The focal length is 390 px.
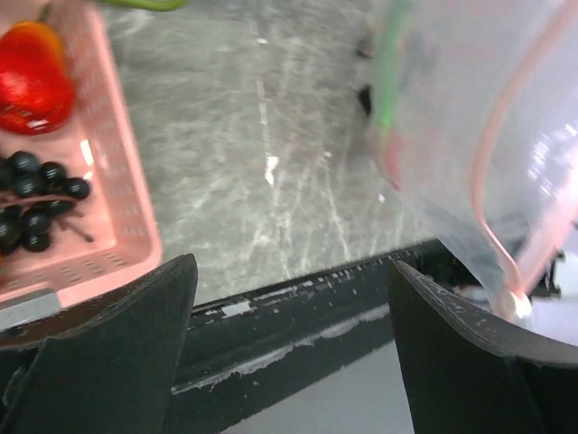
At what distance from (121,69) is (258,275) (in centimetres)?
22.6

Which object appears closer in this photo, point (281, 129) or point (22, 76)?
point (22, 76)

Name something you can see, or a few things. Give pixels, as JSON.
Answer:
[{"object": "bag", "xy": [504, 117]}]

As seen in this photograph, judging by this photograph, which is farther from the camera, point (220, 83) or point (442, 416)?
point (220, 83)

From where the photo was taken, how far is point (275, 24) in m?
0.418

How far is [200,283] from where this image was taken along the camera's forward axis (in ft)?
1.212

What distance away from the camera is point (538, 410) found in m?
0.053

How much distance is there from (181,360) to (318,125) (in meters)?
0.287

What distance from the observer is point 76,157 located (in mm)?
306

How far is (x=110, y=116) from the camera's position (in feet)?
0.854

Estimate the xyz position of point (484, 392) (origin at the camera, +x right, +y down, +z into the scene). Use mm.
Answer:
(34, 31, 66)

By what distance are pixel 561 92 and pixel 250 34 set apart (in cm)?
29.6

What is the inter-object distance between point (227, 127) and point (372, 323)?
11.96 inches

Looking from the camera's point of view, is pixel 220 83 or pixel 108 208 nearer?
pixel 108 208

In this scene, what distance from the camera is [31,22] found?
0.894 ft

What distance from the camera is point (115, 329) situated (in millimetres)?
88

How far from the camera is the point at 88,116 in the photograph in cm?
29.1

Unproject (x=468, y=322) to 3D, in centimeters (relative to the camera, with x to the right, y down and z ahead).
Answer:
(3.9, 2.3, 8.3)
